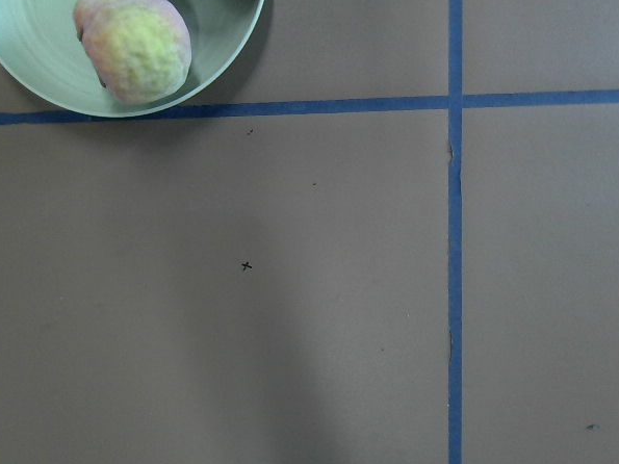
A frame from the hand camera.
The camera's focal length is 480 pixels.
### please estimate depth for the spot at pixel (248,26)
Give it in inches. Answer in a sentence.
Relative to the camera, the spot at pixel (248,26) sits at a depth of 13.5 in.

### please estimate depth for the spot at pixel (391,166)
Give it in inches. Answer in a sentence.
Relative to the camera, the spot at pixel (391,166) sits at a depth of 14.9 in.

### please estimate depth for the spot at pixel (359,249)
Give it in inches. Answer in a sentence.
Relative to the camera, the spot at pixel (359,249) sits at a depth of 15.2 in.

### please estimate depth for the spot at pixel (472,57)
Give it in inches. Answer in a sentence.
Relative to the camera, the spot at pixel (472,57) sits at a depth of 14.6 in.

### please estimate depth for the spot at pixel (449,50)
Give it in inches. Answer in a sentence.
Relative to the camera, the spot at pixel (449,50) sits at a depth of 14.6 in.

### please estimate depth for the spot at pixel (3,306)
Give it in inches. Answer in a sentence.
Relative to the camera, the spot at pixel (3,306) sits at a depth of 15.7 in.

